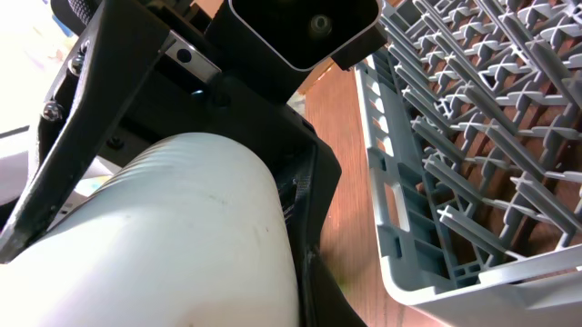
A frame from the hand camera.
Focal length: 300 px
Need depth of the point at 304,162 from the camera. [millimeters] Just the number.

138

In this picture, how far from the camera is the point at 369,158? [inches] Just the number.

12.3

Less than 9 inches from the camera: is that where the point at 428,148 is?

nope

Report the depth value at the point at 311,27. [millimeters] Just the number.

113

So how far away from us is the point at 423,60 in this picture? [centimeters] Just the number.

43.9

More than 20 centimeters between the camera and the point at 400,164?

yep

